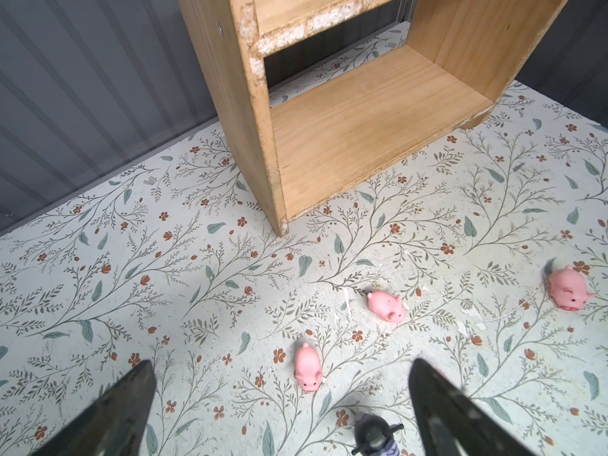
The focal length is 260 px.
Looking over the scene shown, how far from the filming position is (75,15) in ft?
1.081

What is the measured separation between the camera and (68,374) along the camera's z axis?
0.319 meters

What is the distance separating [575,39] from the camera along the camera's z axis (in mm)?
497

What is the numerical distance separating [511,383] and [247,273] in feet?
1.132

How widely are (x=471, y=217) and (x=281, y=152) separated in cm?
30.4

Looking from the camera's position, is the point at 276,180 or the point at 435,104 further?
the point at 435,104

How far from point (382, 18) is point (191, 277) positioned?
727mm

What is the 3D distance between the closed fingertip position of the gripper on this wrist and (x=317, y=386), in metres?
0.243

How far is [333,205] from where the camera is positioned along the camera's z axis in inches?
16.96

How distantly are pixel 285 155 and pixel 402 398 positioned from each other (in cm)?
33.5

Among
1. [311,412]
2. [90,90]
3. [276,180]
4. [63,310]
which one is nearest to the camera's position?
[276,180]

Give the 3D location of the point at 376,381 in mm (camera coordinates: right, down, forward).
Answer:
(86, 174, 319)

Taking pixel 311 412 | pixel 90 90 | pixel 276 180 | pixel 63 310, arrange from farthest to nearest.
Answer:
pixel 90 90, pixel 63 310, pixel 311 412, pixel 276 180

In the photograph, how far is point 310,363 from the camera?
30.5 centimetres

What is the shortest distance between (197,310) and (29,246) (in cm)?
34.1

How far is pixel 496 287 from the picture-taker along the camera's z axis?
0.369m

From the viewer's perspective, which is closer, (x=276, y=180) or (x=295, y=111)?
(x=276, y=180)

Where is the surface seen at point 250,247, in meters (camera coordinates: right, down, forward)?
(-0.087, 0.028, 0.400)

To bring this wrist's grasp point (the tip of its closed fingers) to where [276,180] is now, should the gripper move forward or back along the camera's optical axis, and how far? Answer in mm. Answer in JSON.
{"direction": "forward", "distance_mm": 177}

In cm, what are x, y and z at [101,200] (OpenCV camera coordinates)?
(-38.0, -4.9, 44.6)

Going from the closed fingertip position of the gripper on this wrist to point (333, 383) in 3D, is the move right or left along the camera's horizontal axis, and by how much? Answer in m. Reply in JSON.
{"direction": "right", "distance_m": 0.043}

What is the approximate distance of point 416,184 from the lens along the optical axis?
0.445 metres

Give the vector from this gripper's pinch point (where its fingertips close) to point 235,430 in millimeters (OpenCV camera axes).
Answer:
(-72, 172, 202)

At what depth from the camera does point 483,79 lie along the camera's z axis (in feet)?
1.397

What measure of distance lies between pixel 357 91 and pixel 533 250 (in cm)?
34.5

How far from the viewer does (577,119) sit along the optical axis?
1.624 ft

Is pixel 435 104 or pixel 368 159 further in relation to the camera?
pixel 435 104
